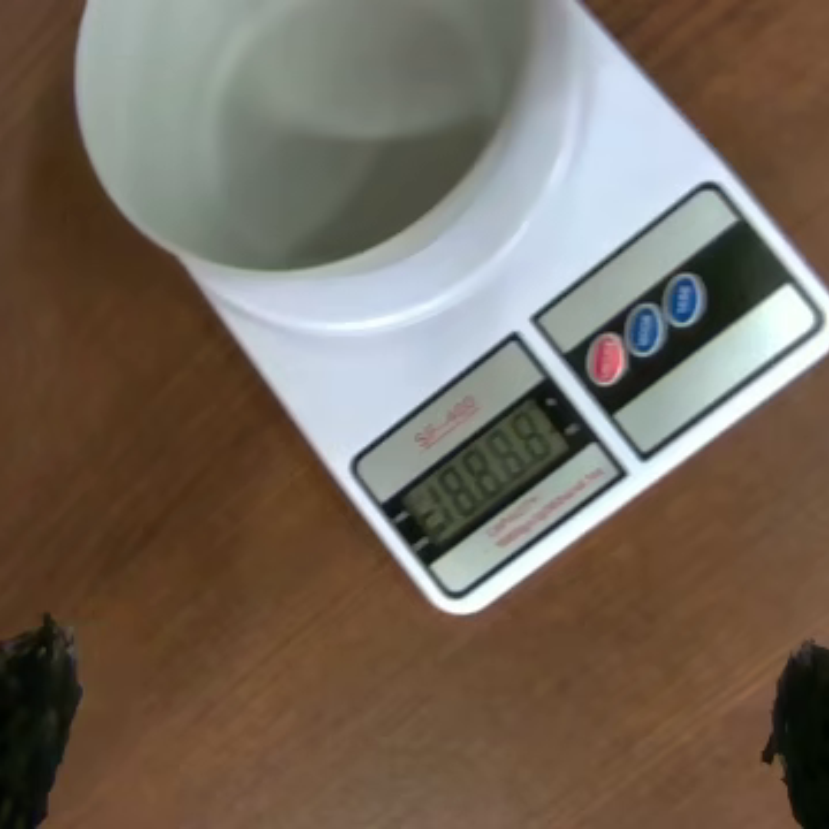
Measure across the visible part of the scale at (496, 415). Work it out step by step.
Real span ≈ 15.1 cm
Opposite edges: (321, 457), (721, 161)
Span in pixels = √((721 - 321)² + (457 - 161)²) = 498 px
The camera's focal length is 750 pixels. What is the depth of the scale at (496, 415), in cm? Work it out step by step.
Depth = focal length · real span / span in pixels = 750 · 15.1 / 498 = 22.7 cm
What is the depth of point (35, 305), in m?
0.29
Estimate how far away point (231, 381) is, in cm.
27.2
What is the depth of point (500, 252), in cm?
22.1
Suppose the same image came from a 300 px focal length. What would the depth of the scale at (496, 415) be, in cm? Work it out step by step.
Depth = focal length · real span / span in pixels = 300 · 15.1 / 498 = 9.1 cm
